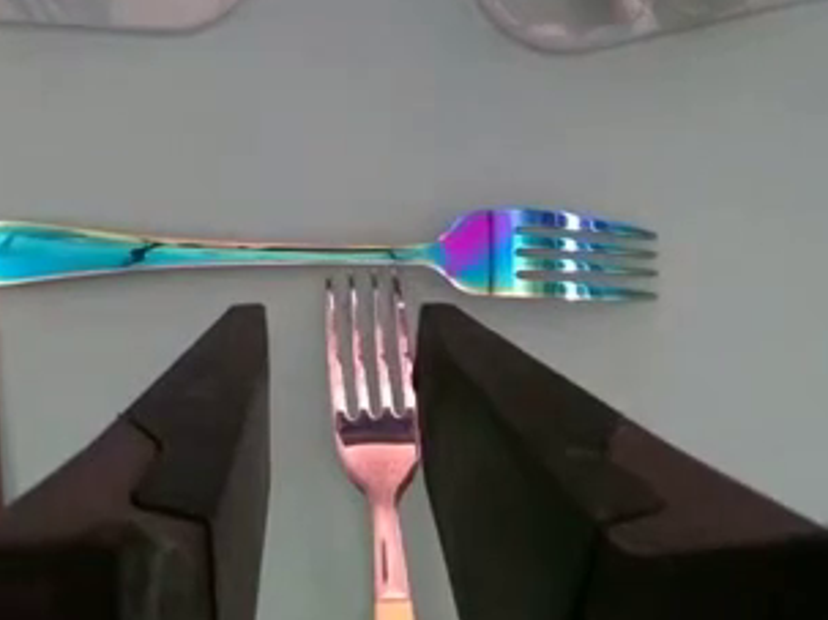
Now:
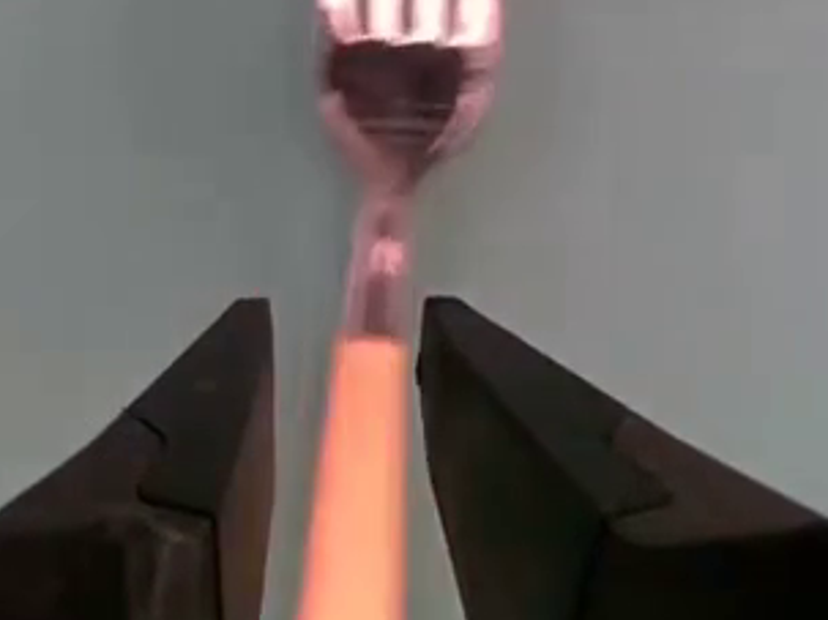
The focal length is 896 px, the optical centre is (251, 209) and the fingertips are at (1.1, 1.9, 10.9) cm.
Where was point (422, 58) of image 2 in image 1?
[388, 424]
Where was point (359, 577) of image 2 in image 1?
out of view
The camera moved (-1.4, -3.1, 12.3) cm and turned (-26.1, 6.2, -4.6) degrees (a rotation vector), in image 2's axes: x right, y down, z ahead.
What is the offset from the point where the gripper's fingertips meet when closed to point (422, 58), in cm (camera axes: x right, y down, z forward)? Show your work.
Match in image 1: (388, 424)
Lens distortion: small
Without the rotation = (388, 424) rotated by (26.1, -6.2, 4.6) degrees = (287, 15)
Shift in x = 287 - 422 = -135 px
Pixels from centre = 287 - 251 = 36 px
Depth = (focal length * move right - pixels from centre * move ahead) / shift = (896 * (-1.4) - 36 * 12.3) / (-135) = (-1254.4 - 442.8) / (-135) = -1697.2 / (-135) = 12.6 cm
Right of the camera = (x - centre x) * depth / focal length = (422 - 251) * 12.6 / 896 = 2.4 cm
Down from the camera = (y - centre y) * depth / focal length = (58 - 209) * 12.6 / 896 = -2.1 cm
Offset = (right, down, depth) - fingertips = (2.4, -2.1, 12.6) - (1.1, 1.9, 10.9) = (1.3, -4.0, 1.7) cm
If I closed now, would that point be between the fingertips? no
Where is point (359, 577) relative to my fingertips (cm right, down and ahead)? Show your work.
Match in image 1: out of view, so can't triangulate
Depth by eye ~ 15.3 cm
Right of the camera = (x - centre x) * depth / focal length = (359 - 251) * 15.3 / 896 = 1.8 cm
Down from the camera = (y - centre y) * depth / focal length = (577 - 209) * 15.3 / 896 = 6.3 cm
Offset = (right, down, depth) - fingertips = (1.8, 6.3, 15.3) - (1.1, 1.9, 10.9) = (0.7, 4.4, 4.4) cm
If I closed now, would that point be between the fingertips? no
